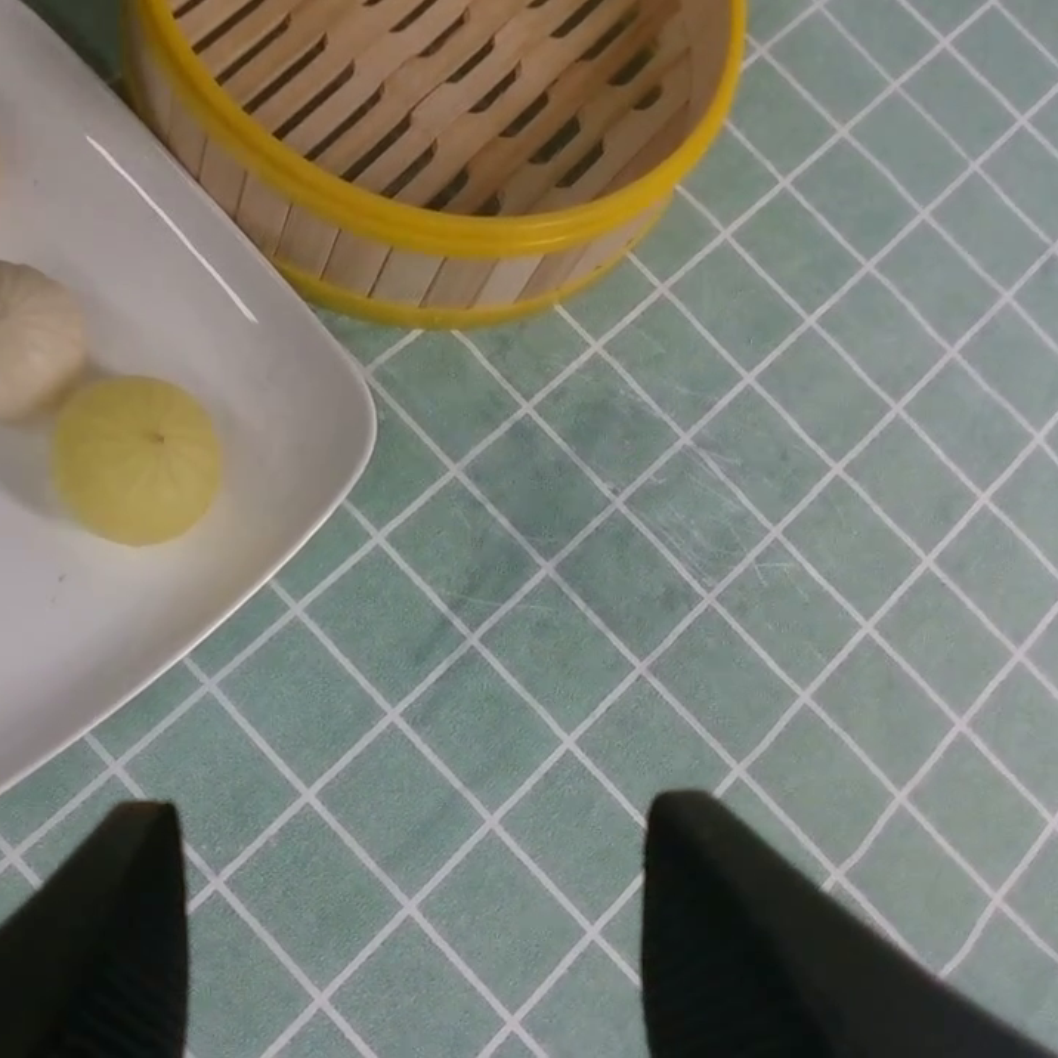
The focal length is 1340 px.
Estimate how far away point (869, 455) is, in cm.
52.6
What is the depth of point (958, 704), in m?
0.498
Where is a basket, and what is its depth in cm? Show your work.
Location: (444, 144)
Endpoints: (181, 160), (698, 160)
Apparent size = 698 - 181 = 517 px
Physical size ~ 18.1 cm
Depth = focal length * physical size / apparent size = 1340 * 18.1 / 517 = 46.9 cm
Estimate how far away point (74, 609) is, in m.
0.433
